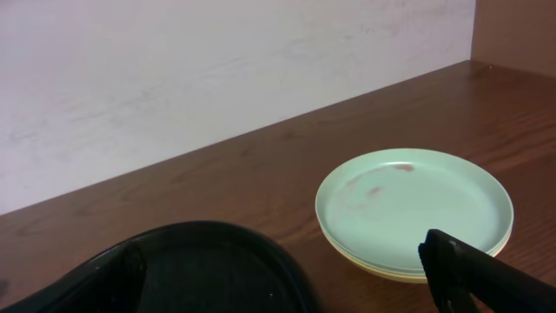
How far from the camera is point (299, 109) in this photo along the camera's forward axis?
61.5cm

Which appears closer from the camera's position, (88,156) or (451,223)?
(451,223)

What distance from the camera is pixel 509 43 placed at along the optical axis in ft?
1.796

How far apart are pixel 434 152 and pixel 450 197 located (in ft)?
0.189

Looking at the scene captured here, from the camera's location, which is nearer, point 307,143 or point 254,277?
point 254,277

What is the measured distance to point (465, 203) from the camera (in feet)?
0.962

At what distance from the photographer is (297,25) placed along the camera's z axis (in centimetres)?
53.8

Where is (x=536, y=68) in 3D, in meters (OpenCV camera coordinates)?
(0.477, -0.159, 0.511)

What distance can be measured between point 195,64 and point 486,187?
1.606 feet

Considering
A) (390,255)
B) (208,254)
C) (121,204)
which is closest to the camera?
(390,255)

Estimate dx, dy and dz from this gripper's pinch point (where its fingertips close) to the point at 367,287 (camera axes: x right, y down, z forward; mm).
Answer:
(84, 86, 161)

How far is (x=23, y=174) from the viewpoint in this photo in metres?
0.570

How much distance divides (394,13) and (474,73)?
207mm

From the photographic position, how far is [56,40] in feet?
1.575

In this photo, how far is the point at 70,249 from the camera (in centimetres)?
42.6

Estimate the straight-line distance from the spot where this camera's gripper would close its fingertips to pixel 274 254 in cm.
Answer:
21.2

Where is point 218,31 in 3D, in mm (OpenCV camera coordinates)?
(-105, -228, 519)

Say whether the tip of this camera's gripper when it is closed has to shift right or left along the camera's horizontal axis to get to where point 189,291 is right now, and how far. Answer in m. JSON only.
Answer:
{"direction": "left", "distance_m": 0.090}

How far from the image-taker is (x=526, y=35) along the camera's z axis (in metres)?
0.513

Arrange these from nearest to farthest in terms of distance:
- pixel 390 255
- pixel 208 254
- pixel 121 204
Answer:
1. pixel 390 255
2. pixel 208 254
3. pixel 121 204

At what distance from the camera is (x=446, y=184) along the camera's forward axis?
318mm

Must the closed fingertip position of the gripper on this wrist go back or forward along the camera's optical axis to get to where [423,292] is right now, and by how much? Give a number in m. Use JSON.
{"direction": "forward", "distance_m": 0.144}

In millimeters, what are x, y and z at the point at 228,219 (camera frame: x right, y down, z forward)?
(-64, 88, 388)

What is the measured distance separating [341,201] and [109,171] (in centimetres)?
50.8

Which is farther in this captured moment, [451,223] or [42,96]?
[42,96]

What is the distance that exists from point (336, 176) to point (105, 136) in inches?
18.74

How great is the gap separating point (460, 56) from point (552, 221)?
0.488m
